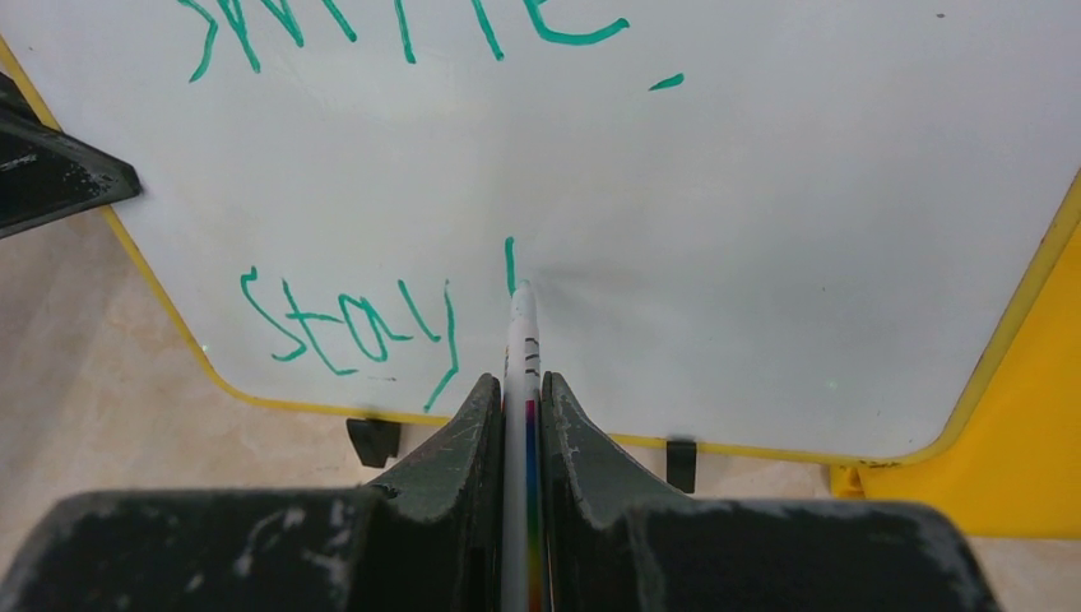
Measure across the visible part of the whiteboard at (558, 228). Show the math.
Actual size ≈ 34.8 cm
Endpoints: (126, 228), (1045, 228)
Size in the image = 1045 - 126 = 919 px
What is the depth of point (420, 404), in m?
0.28
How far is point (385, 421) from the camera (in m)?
0.29
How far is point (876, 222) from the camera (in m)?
0.17
